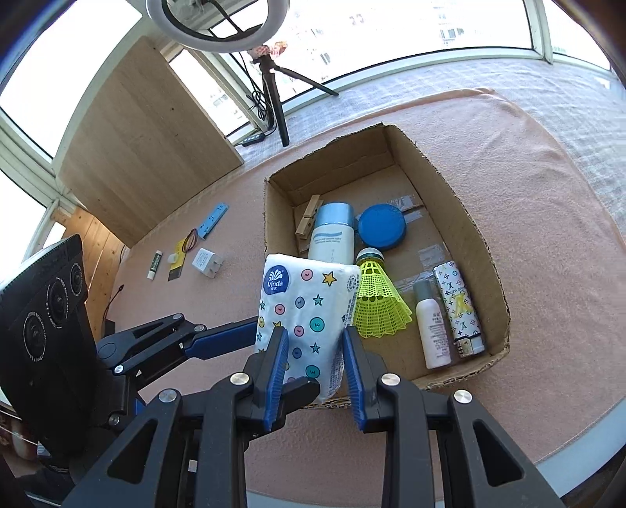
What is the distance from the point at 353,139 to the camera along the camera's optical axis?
0.817ft

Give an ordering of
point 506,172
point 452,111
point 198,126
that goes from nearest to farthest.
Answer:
point 506,172, point 452,111, point 198,126

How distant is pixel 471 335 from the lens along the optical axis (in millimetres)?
154

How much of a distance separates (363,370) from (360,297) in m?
0.093

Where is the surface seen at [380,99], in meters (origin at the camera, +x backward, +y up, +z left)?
(-0.372, 0.337, -0.130)

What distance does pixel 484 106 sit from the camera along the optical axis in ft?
0.821

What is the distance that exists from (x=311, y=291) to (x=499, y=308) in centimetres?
12.5

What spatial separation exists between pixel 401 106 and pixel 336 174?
8.31 inches

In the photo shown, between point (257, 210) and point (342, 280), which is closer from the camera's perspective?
point (342, 280)

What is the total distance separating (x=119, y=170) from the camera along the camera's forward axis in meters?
0.437

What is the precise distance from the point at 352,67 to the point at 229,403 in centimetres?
66.0

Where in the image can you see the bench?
(548, 195)

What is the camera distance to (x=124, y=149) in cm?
39.5

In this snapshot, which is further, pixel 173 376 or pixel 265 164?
pixel 265 164

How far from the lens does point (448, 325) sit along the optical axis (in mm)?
177

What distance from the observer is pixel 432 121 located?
285 millimetres

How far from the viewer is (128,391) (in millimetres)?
92

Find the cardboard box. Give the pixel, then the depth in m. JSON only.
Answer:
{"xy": [485, 250], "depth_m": 0.135}

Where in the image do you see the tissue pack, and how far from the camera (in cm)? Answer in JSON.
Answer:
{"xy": [306, 313], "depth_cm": 11.6}

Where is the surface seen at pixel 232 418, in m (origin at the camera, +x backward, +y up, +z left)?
(-0.059, -0.044, 0.024)
